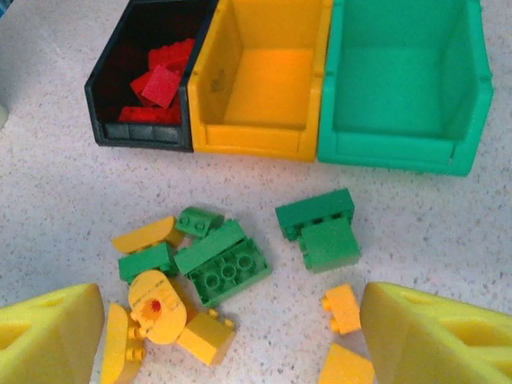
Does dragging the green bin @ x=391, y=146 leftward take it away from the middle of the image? no
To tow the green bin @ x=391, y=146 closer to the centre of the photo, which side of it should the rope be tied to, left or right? left
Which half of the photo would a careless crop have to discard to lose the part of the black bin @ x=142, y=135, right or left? left
